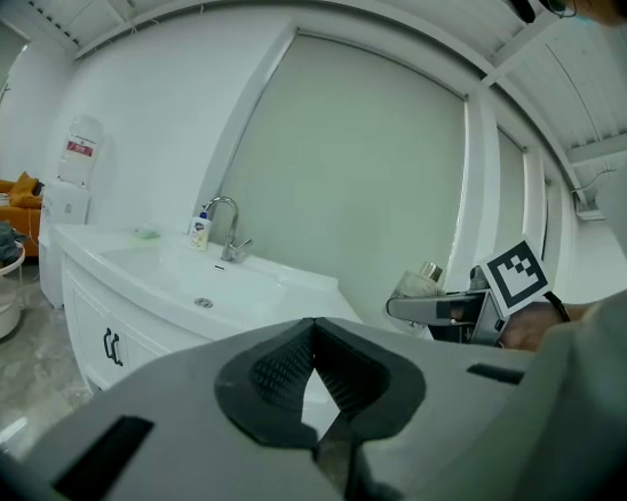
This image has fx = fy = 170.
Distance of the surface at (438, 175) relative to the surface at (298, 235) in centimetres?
102.5
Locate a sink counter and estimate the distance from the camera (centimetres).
(172, 273), 61.2 centimeters
